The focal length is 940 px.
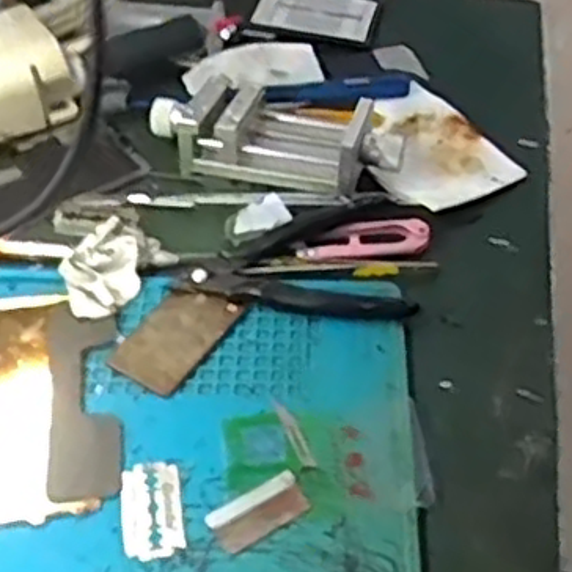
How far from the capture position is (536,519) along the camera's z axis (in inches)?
15.11

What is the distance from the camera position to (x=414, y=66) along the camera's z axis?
587mm

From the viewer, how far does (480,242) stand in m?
0.491

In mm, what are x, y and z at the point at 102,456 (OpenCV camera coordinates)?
(-76, 71, 404)

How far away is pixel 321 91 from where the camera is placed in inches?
21.84

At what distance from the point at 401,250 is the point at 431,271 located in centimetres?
2.0

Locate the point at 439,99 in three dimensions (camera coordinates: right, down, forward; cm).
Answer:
(9.3, -11.4, 56.1)

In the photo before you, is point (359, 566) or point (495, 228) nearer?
point (359, 566)

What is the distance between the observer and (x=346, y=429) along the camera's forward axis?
0.410 metres

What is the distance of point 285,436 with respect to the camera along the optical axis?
40.9cm

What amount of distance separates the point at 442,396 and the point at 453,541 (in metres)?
0.074

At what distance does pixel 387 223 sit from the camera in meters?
0.488

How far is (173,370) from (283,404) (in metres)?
0.053

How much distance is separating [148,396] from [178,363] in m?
0.021

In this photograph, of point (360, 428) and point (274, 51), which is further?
point (274, 51)

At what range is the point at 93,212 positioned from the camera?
50.0 cm

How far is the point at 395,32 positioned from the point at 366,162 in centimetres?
20.7

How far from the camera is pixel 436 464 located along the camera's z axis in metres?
0.399

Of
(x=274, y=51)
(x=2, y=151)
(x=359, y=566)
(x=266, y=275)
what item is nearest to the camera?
(x=359, y=566)

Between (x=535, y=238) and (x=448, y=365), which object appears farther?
(x=535, y=238)

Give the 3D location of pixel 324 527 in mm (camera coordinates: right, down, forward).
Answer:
(16, 97, 382)

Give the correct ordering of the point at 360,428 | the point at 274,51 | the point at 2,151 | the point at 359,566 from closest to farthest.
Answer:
1. the point at 359,566
2. the point at 360,428
3. the point at 2,151
4. the point at 274,51
